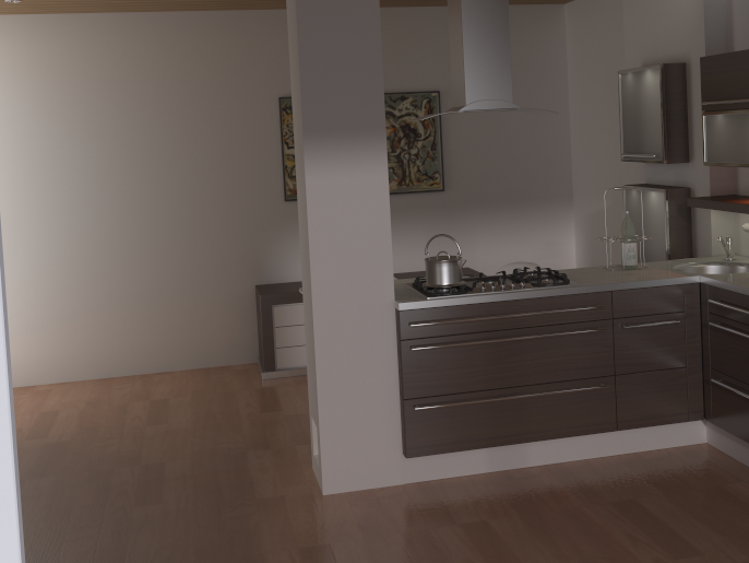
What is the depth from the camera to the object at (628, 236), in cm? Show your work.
Opposite edges: (627, 210), (631, 269)
Actual span parallel to the image plane ≈ 32.4 cm
Span in the image = √((631 - 627)² + (269 - 210)²) = 59 px
Focal length ≈ 970 px
Depth = focal length × actual span / span in the image = 970 × 32.4 / 59 = 532.7 cm
